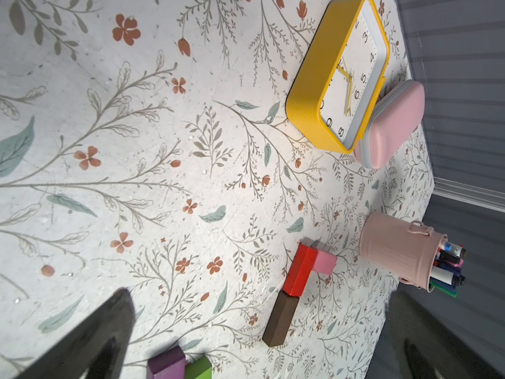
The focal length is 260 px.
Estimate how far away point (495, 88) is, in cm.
47.0
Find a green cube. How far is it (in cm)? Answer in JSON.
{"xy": [198, 373], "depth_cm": 24.0}
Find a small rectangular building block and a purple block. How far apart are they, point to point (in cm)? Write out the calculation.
Small rectangular building block: at (304, 258), depth ~ 32.8 cm
Purple block: at (167, 365), depth ~ 21.4 cm
Offset across the image ~ 14.0 cm
Depth offset = 32.8 - 21.4 = 11.4 cm
Straight-line distance = sqrt(offset across the image**2 + depth offset**2) = sqrt(14.0**2 + 11.4**2) = 18.1 cm
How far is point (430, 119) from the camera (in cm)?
62.9
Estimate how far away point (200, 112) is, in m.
0.206
